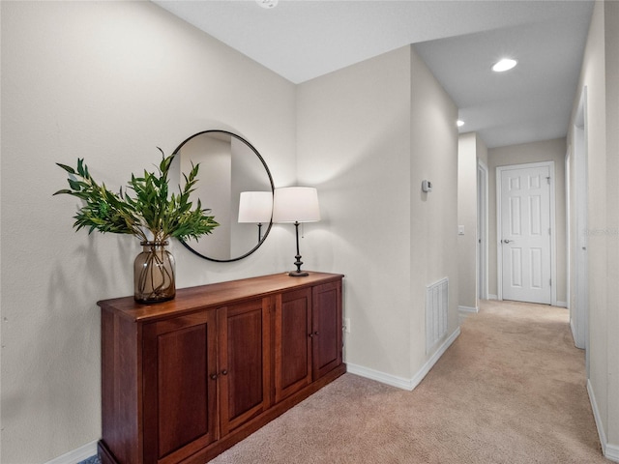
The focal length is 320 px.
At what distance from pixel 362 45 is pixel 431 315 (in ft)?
7.20

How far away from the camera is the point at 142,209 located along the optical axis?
4.99ft

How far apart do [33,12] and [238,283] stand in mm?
1718

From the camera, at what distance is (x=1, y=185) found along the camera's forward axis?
1.36 meters

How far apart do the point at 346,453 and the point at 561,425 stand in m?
1.28

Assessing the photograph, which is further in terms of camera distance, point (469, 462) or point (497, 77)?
point (497, 77)

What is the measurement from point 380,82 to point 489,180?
12.2 ft

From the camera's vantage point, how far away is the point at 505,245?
16.9 feet

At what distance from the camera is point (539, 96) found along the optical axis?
3.27 metres

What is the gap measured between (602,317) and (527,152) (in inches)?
160

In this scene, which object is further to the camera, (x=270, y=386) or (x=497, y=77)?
(x=497, y=77)

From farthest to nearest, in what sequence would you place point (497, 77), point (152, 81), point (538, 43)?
point (497, 77)
point (538, 43)
point (152, 81)

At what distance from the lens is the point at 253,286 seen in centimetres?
206

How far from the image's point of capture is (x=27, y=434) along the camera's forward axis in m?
1.42

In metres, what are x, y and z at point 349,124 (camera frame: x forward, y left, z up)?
(2.62, -0.33, 0.88)

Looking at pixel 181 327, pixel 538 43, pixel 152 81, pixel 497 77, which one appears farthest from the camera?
pixel 497 77

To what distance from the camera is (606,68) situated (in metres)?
1.63

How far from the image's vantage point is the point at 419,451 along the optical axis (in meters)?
1.65

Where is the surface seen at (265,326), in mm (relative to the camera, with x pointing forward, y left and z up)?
(1895, 260, -558)

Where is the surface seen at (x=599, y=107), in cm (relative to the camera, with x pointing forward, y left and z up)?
(183, -165, 71)

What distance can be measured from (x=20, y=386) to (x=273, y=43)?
243 cm

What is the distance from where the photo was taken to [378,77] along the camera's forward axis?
97.0 inches

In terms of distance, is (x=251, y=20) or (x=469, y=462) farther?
(x=251, y=20)
